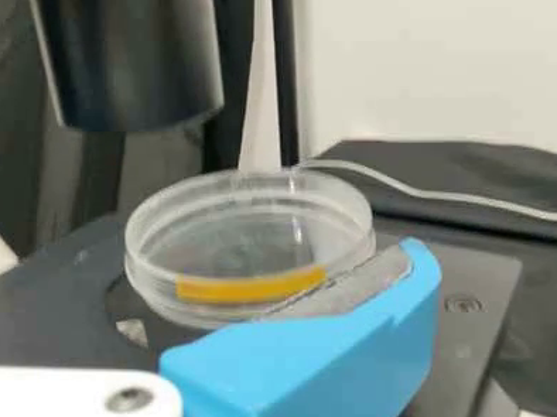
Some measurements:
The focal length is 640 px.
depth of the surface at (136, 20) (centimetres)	15
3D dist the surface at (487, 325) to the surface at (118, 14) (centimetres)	15
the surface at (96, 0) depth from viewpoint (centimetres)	15
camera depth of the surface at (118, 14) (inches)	6
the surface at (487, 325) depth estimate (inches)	8
